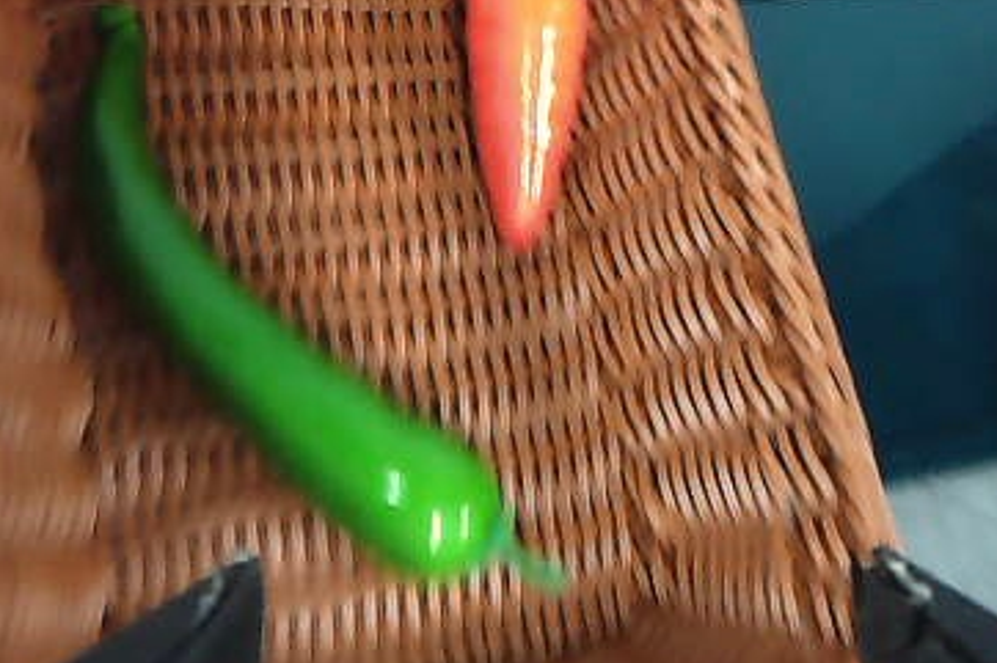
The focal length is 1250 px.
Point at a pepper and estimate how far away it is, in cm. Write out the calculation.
Position in the image: (274, 372)
Edge pixels: (89, 100), (463, 576)
Size in pixels = sqrt((463 - 89)^2 + (576 - 100)^2) = 605 px
Real size: about 14.2 cm
Depth = focal length * real size / size in pixels = 1250 * 14.2 / 605 = 29.3 cm
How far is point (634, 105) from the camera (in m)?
0.326
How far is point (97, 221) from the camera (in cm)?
28.7
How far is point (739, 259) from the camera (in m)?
0.300
